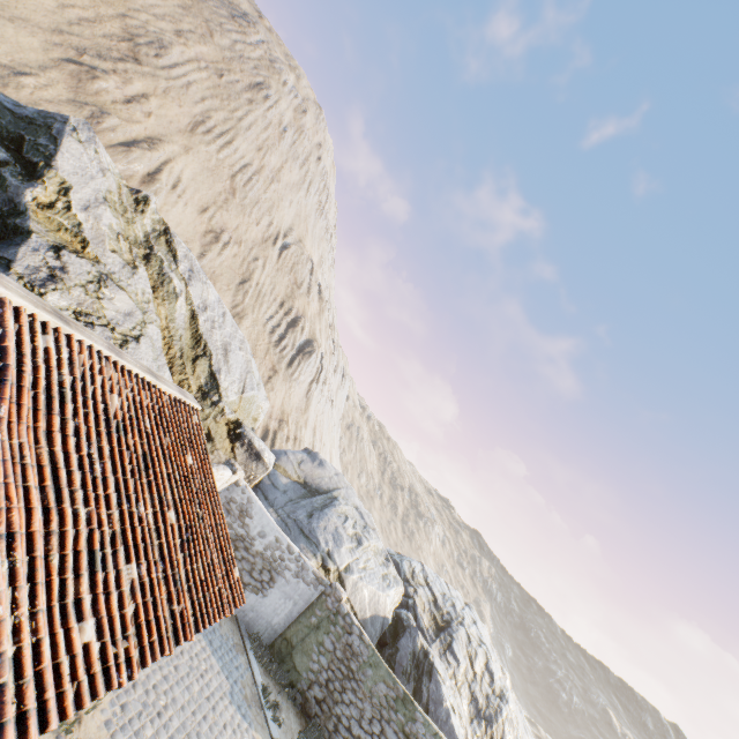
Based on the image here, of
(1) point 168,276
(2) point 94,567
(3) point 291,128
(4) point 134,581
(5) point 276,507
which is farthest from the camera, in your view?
(3) point 291,128

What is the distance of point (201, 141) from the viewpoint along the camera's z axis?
125 ft

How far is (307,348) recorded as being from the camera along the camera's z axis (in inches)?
1769

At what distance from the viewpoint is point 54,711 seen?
2.97 meters

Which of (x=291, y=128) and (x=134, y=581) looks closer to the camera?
(x=134, y=581)

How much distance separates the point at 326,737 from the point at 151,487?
40.3 feet

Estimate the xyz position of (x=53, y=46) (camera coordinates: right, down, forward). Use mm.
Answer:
(-22155, -22641, 25922)

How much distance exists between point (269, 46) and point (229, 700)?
77.5m

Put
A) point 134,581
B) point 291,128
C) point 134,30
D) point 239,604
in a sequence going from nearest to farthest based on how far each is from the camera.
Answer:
1. point 134,581
2. point 239,604
3. point 134,30
4. point 291,128

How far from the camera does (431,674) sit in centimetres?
1508

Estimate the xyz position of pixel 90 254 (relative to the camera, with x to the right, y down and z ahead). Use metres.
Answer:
(-8.44, -3.48, 11.19)

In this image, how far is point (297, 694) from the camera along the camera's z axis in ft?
41.0

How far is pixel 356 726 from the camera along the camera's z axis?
1214 cm

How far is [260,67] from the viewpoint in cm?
5256

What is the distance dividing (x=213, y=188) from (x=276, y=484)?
1335 inches

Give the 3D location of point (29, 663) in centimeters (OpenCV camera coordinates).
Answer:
(-268, 232, 291)

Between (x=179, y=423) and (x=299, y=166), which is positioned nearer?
(x=179, y=423)

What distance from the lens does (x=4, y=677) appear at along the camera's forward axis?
2715 millimetres

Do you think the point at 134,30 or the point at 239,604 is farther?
the point at 134,30

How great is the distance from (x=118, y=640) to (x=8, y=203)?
12.2 meters

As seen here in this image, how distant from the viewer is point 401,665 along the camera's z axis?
15.0 metres

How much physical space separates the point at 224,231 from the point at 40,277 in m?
31.5

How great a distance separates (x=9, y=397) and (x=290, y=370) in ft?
123
